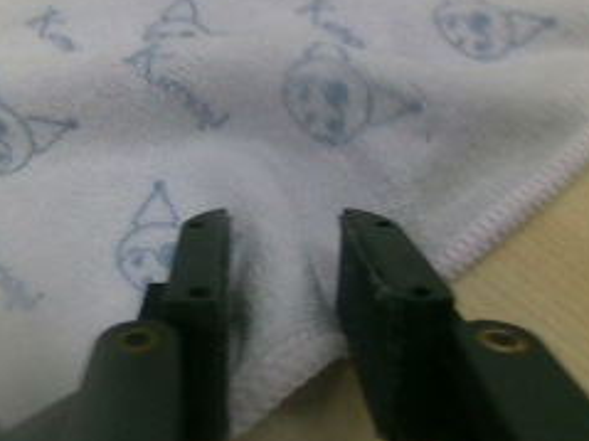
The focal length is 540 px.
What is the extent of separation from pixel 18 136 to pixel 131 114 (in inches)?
1.20

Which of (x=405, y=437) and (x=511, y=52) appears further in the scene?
(x=511, y=52)

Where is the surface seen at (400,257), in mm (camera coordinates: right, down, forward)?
(16, 6, 84)

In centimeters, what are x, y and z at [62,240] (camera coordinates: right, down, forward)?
(-5.2, 0.4, 11.4)

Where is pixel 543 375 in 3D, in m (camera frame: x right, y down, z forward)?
(0.029, 0.018, 0.066)

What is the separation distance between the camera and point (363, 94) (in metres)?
0.141

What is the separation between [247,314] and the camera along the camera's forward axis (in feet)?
0.325

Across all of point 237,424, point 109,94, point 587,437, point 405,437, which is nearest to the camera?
point 587,437

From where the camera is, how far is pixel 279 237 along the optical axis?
11.0cm

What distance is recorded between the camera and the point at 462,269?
11.2 centimetres

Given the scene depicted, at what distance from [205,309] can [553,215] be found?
0.095 metres

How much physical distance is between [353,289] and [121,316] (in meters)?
0.045

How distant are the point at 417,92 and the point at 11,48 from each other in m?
0.120

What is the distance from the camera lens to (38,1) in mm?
164

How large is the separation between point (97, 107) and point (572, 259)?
12.7 centimetres

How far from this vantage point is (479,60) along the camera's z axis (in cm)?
15.4

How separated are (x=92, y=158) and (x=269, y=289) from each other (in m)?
0.064

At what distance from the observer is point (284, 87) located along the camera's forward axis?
0.143 metres

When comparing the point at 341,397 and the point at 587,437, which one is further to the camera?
the point at 341,397

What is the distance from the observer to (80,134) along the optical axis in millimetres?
136

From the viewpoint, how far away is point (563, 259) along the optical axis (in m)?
0.140

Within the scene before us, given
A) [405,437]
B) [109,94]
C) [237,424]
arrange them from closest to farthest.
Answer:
[405,437] → [237,424] → [109,94]

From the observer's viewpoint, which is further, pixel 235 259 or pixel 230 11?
pixel 230 11
